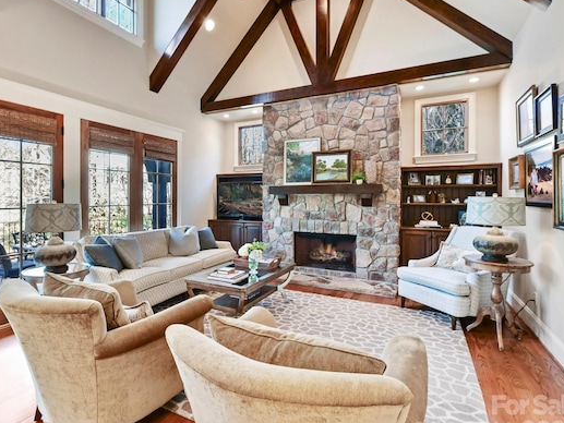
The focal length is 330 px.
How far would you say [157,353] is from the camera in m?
1.91

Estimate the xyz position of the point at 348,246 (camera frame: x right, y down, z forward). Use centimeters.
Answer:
(111, 59, 570)

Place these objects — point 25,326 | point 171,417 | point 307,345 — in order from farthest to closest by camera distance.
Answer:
point 171,417 > point 25,326 > point 307,345

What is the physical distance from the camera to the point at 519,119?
400 centimetres

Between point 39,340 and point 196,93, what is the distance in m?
5.44

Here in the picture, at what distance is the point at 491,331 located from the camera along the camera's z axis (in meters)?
3.59

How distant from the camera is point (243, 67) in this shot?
20.2 ft

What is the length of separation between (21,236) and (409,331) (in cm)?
434

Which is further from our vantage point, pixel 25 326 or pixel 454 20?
pixel 454 20

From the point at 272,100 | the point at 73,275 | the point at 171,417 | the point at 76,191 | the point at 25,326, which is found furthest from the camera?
the point at 272,100

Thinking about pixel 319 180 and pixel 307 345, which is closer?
pixel 307 345

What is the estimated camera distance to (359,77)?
5207 mm

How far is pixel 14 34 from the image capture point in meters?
3.24

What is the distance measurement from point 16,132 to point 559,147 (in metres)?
5.31

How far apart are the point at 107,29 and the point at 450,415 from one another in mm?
5568

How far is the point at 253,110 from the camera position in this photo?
20.8ft

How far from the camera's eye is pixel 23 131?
3.38m

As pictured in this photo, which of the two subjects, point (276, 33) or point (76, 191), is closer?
point (76, 191)

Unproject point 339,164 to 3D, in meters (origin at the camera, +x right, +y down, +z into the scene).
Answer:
(0.92, -0.78, 5.37)

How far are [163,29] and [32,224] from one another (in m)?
3.75

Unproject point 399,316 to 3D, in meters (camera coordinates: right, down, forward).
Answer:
(1.35, 1.21, 3.97)

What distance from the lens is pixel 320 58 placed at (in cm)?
537

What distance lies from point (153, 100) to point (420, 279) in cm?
474
